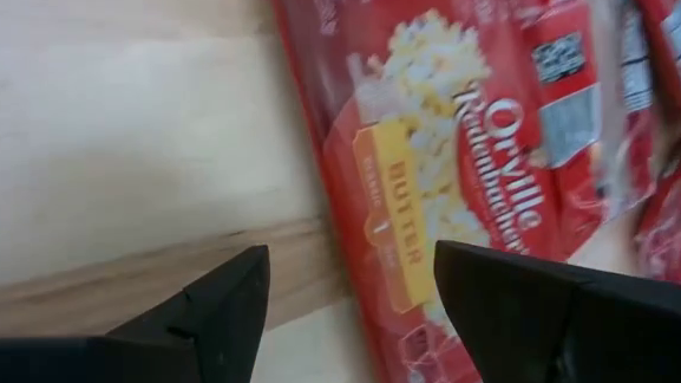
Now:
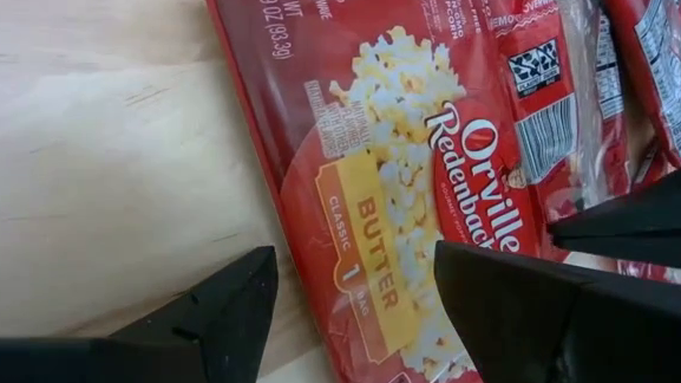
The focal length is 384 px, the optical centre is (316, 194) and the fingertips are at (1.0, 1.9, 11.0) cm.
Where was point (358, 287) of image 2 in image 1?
[386, 242]
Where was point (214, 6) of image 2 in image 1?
out of view
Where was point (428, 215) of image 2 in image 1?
[452, 184]
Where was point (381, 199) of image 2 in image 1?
[411, 164]
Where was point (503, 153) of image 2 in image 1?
[525, 133]
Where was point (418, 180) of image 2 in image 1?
[444, 150]
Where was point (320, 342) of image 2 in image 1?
[350, 291]
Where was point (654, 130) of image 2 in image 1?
out of view
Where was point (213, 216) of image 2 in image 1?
[261, 170]
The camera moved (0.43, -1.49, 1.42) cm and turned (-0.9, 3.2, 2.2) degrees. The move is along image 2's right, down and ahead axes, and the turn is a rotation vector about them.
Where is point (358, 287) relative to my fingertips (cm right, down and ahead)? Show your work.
Match in image 1: (386, 242)
Lens distortion: small
With the camera's turn undone = (386, 242) rotated by (0.9, -3.2, -2.2) degrees = (366, 233)
Disparity in y = 233 - 287 = -54 px
Pixels from centre = 233 - 194 = 39 px
Depth = (focal length · move down - pixels from centre · move ahead) / disparity = (384 · (-1.49) - 39 · 1.42) / (-54) = (-572.16 - 55.38) / (-54) = -627.54 / (-54) = 11.6 cm
Right of the camera = (x - centre x) · depth / focal length = (358 - 316) · 11.6 / 384 = 1.3 cm
Down from the camera = (y - centre y) · depth / focal length = (287 - 194) · 11.6 / 384 = 2.8 cm
From the fingertips = (right, down, depth) - fingertips = (1.3, 2.8, 11.6) - (1.0, 1.9, 11.0) = (0.3, 0.9, 0.6) cm
Between the fingers? maybe
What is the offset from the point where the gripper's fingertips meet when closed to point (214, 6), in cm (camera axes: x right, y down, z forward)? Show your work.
Match in image 1: out of view, so can't triangulate
Depth ≈ 9.6 cm
Right of the camera = (x - centre x) · depth / focal length = (214 - 316) · 9.6 / 384 = -2.5 cm
Down from the camera = (y - centre y) · depth / focal length = (6 - 194) · 9.6 / 384 = -4.7 cm
From the fingertips = (right, down, depth) - fingertips = (-2.5, -4.7, 9.6) - (1.0, 1.9, 11.0) = (-3.5, -6.6, -1.4) cm
Between the fingers? no
